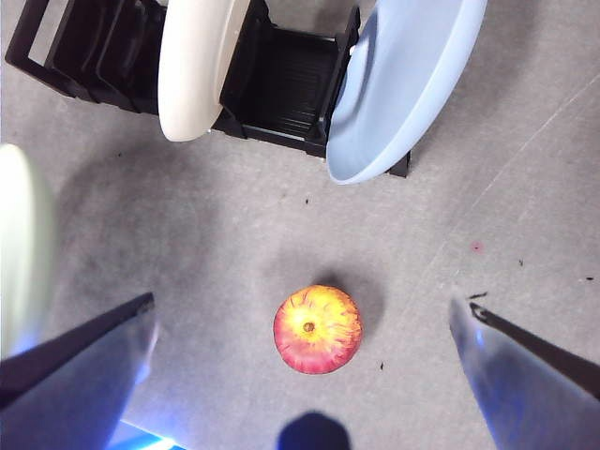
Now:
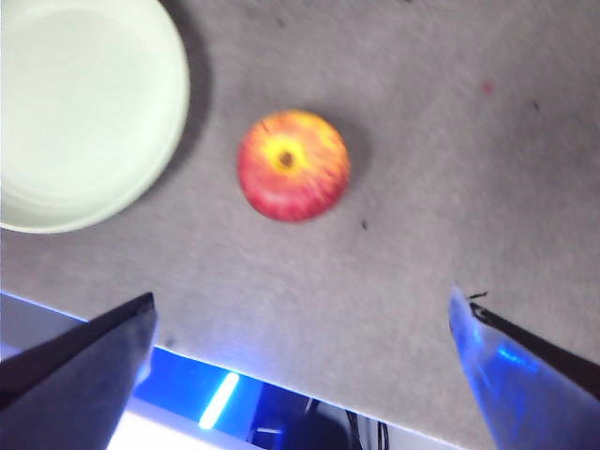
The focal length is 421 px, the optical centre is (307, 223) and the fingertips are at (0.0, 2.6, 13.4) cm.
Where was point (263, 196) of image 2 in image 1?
[292, 357]
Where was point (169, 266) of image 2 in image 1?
[228, 398]
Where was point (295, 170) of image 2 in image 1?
[315, 336]
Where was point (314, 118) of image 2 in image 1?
[330, 291]
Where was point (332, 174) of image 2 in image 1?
[343, 341]
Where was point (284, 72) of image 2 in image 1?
[310, 239]
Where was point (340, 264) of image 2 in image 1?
[363, 401]
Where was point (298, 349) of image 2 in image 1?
out of view
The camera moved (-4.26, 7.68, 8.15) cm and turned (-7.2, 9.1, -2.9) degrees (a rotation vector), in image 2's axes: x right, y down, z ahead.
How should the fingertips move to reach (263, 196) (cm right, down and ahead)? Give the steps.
Match in image 1: (292, 357)
Lens distortion: small
Corrected for the turn = (292, 357) rotated by (7.2, -9.1, 2.9) degrees = (220, 300)
Shift in y = 300 − 196 = 104 px
Pixels from centre = 300 − 223 = 77 px
Depth = (focal length × move down − pixels from centre × move ahead) ÷ shift = (421 × 7.68 − 77 × 8.15) ÷ 104 = (3233.28 − 627.55) ÷ 104 = 2605.73 ÷ 104 = 25.1 cm
Right of the camera = (x − centre x) × depth ÷ focal length = (263 − 307) × 25.1 ÷ 421 = -2.6 cm
Down from the camera = (y − centre y) × depth ÷ focal length = (196 − 223) × 25.1 ÷ 421 = -1.6 cm
From the fingertips = (right, down, depth) − fingertips = (-2.6, -1.6, 25.1) − (0.0, 2.6, 13.4) = (-2.6, -4.2, 11.7) cm
Would closing now pinch that exact spot? no
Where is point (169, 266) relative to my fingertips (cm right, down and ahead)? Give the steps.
Match in image 1: (228, 398)
Lens distortion: small
Corrected for the turn = (228, 398) rotated by (7.2, -9.1, 2.9) degrees = (153, 339)
Shift in y = 339 − 266 = 73 px
Pixels from centre = 339 − 223 = 116 px
Depth = (focal length × move down − pixels from centre × move ahead) ÷ shift = (421 × 7.68 − 116 × 8.15) ÷ 73 = (3233.28 − 945.4) ÷ 73 = 2287.88 ÷ 73 = 31.3 cm
Right of the camera = (x − centre x) × depth ÷ focal length = (169 − 307) × 31.3 ÷ 421 = -10.3 cm
Down from the camera = (y − centre y) × depth ÷ focal length = (266 − 223) × 31.3 ÷ 421 = 3.2 cm
From the fingertips = (right, down, depth) − fingertips = (-10.3, 3.2, 31.3) − (0.0, 2.6, 13.4) = (-10.3, 0.6, 17.9) cm
Would closing now pinch that exact spot? no
